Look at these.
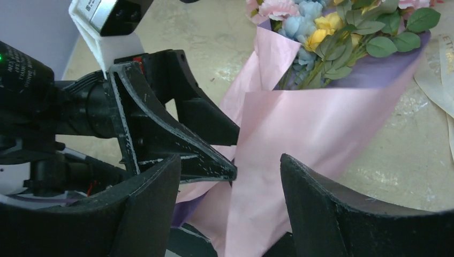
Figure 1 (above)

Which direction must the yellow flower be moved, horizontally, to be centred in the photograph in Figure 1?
left
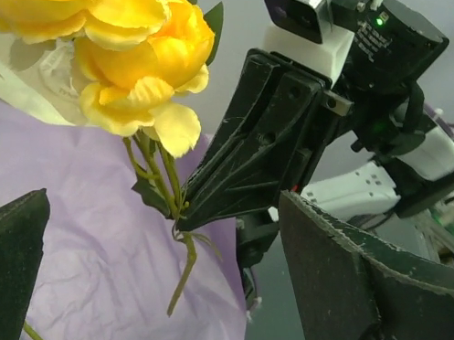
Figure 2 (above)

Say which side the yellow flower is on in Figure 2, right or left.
left
